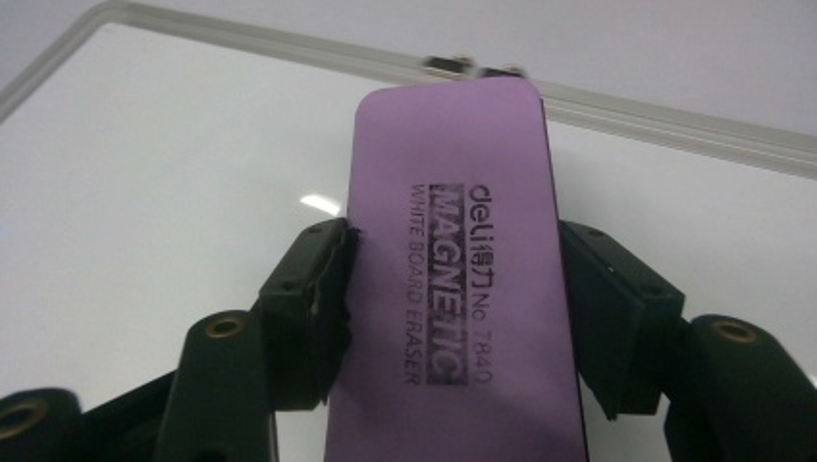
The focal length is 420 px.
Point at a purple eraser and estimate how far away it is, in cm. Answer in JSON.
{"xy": [455, 391], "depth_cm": 7.7}
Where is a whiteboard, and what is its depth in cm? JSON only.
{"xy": [172, 143], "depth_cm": 19.3}
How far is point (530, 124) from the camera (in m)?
0.093
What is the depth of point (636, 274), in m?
0.070
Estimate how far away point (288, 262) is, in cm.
7.8
